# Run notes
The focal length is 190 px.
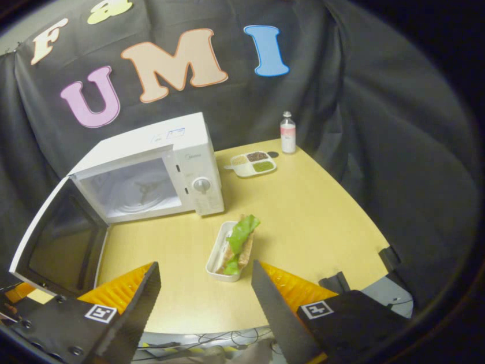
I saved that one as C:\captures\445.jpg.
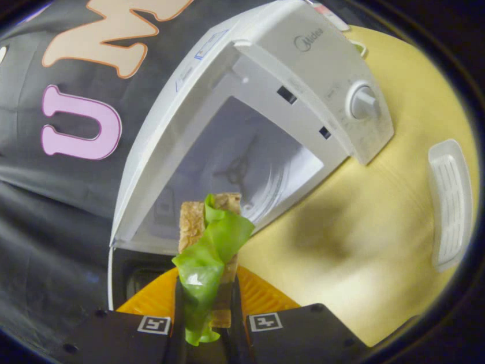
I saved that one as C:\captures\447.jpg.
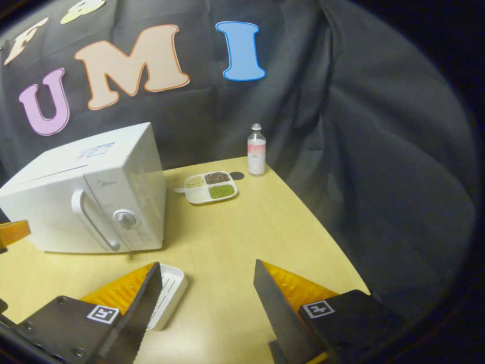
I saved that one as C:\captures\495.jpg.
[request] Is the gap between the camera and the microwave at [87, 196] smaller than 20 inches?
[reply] Yes.
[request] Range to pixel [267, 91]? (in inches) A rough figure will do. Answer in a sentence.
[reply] By my estimate, pixel [267, 91] is 25 inches from the camera.
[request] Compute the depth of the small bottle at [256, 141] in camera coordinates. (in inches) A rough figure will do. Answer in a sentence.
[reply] In camera coordinates, the small bottle at [256, 141] has a depth of 22 inches.
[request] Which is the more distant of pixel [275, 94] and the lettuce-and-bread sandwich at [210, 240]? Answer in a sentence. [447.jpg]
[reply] Between the lettuce-and-bread sandwich at [210, 240] and pixel [275, 94], the one that lies farther from the camera is pixel [275, 94].
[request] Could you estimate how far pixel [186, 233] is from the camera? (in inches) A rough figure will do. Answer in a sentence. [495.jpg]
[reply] The scene depth at pixel [186, 233] is 16 inches.
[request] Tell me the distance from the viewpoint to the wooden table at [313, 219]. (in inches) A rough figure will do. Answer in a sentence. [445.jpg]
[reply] From where the picture was taken, the wooden table at [313, 219] is about 18 inches away.
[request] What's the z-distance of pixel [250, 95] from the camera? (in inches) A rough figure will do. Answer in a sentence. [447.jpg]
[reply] Looking through the camera, pixel [250, 95] is about 5 inches away.
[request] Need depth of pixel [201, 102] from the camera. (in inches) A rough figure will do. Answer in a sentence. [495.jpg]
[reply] Pixel [201, 102] sits 23 inches from the camera.
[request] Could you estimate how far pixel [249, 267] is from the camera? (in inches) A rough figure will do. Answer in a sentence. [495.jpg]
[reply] Along the camera's viewing axis, pixel [249, 267] is 13 inches out.
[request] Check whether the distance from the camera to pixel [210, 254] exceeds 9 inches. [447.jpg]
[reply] No.
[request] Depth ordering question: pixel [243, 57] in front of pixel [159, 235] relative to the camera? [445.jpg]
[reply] No.
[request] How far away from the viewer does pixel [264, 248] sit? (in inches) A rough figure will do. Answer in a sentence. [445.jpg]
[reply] The scene depth at pixel [264, 248] is 16 inches.
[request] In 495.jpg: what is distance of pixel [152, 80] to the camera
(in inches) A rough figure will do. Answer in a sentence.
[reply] Relative to the camera, pixel [152, 80] sits at a depth of 18 inches.
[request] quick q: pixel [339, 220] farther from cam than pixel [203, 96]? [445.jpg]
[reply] No.
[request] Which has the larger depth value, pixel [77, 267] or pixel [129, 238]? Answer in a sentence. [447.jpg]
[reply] Comparing pixel [77, 267] with pixel [129, 238], the object at greater depth is pixel [77, 267].
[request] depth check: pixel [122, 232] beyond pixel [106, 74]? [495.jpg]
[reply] No.
